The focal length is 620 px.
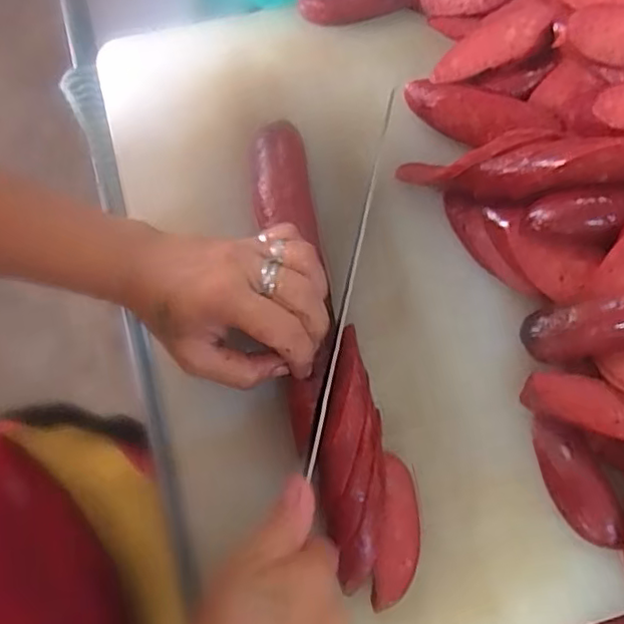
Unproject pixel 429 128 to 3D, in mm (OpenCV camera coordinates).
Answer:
(82, -127, 429)

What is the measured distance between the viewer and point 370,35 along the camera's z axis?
0.448m

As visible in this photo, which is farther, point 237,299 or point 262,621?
point 237,299

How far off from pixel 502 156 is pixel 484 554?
233 mm

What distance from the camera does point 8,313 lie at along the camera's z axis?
1254mm

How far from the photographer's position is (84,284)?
349mm

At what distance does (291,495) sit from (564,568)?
0.548 feet

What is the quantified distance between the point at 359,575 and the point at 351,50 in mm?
346

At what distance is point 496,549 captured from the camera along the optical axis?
0.352 metres

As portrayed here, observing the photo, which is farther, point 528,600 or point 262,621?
point 528,600

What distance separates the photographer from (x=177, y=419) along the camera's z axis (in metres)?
0.385

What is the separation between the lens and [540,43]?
40.0 centimetres

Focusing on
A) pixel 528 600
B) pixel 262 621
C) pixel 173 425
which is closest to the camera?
pixel 262 621

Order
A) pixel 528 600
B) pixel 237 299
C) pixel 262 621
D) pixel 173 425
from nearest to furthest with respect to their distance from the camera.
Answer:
pixel 262 621
pixel 237 299
pixel 528 600
pixel 173 425

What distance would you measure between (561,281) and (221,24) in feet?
0.951

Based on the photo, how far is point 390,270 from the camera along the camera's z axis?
398mm

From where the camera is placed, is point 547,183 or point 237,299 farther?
point 547,183

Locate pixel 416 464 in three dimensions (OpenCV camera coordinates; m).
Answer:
(0.062, 0.090, 0.369)

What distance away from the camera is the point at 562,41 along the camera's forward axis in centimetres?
38.8

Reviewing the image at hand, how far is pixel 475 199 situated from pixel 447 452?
0.161 meters

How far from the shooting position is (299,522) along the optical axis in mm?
299

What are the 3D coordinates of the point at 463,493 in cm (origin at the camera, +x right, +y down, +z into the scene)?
(8.8, 10.5, 36.3)

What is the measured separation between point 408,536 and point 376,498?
3.1 centimetres
